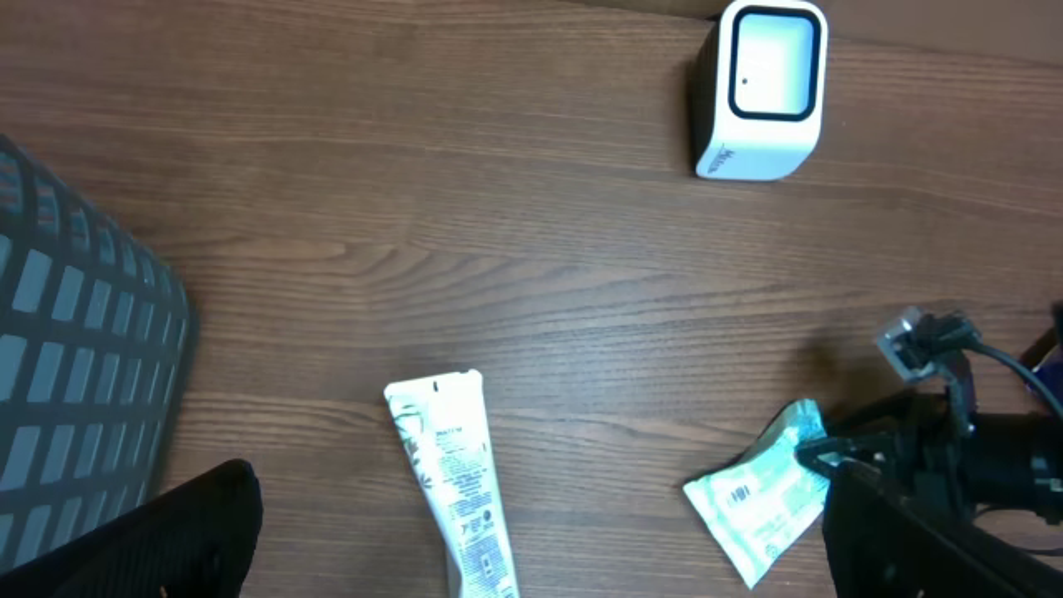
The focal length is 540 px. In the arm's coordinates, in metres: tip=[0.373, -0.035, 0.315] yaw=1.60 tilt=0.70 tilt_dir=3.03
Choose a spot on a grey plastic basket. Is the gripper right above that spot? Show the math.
Grey plastic basket: pixel (97, 314)
Where the gripper would land: (479, 445)
Gap right in the picture ≈ -0.196 m
Gap up in the picture ≈ 0.064 m
Picture right, in the arm's axes = (cos(yaw), sin(yaw)) = (cos(1.60), sin(1.60)) = (-0.029, 1.000)
Picture up, in the arm's axes = (-sin(yaw), cos(yaw)) = (-1.000, -0.029)
Move = gap right × picture right + gap up × picture up = -0.196 × (-0.029, 1.000) + 0.064 × (-1.000, -0.029) = (-0.058, -0.198) m
New position = tip + move = (0.373, -0.035) + (-0.058, -0.198) = (0.315, -0.233) m
Distance to move = √((-0.058)² + (-0.198)²) = 0.206 m
Lined up (within 0.02 m)? 0.206 ≥ 0.02, so no
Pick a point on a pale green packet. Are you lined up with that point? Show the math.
Pale green packet: pixel (758, 500)
Where the gripper would land: (479, 445)
Gap right in the picture ≈ 0.211 m
Gap up in the picture ≈ -0.039 m
Picture right, in the arm's axes = (cos(yaw), sin(yaw)) = (cos(1.60), sin(1.60)) = (-0.029, 1.000)
Picture up, in the arm's axes = (-sin(yaw), cos(yaw)) = (-1.000, -0.029)
Move = gap right × picture right + gap up × picture up = 0.211 × (-0.029, 1.000) + (-0.039) × (-1.000, -0.029) = (0.033, 0.212) m
New position = tip + move = (0.373, -0.035) + (0.033, 0.212) = (0.406, 0.177) m
Distance to move = √(0.033² + 0.212²) = 0.215 m
Lined up (within 0.02 m)? 0.215 ≥ 0.02, so no
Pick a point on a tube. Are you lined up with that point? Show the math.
Tube: pixel (434, 404)
Where the gripper would land: (479, 445)
Gap right in the picture ≈ -0.033 m
Gap up in the picture ≈ 0.028 m
Picture right, in the arm's axes = (cos(yaw), sin(yaw)) = (cos(1.60), sin(1.60)) = (-0.029, 1.000)
Picture up, in the arm's axes = (-sin(yaw), cos(yaw)) = (-1.000, -0.029)
Move = gap right × picture right + gap up × picture up = -0.033 × (-0.029, 1.000) + 0.028 × (-1.000, -0.029) = (-0.027, -0.034) m
New position = tip + move = (0.373, -0.035) + (-0.027, -0.034) = (0.346, -0.069) m
Distance to move = √((-0.027)² + (-0.034)²) = 0.043 m
Lined up (within 0.02 m)? 0.043 ≥ 0.02, so no
